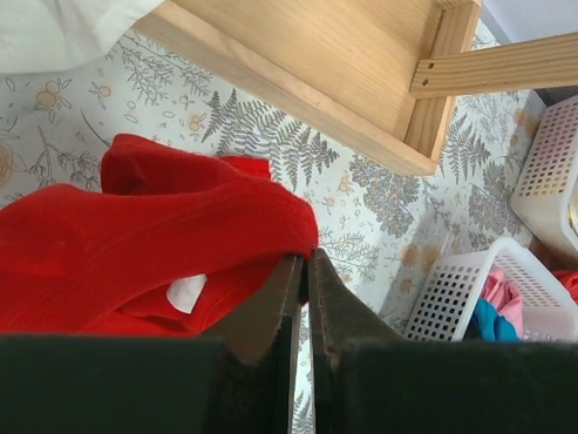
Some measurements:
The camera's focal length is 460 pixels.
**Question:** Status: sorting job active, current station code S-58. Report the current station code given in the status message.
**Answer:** S-58

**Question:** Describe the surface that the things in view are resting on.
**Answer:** A pale surface with a botanical print

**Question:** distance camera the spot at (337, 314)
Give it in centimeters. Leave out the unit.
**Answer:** 9.0

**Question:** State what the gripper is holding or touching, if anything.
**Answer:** The gripper is holding a piece of red fabric.

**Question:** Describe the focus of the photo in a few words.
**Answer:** Mostly clear, slightly soft

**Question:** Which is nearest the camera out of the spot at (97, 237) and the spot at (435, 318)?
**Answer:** spot at (97, 237)

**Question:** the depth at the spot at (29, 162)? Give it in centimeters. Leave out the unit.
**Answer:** 34.6

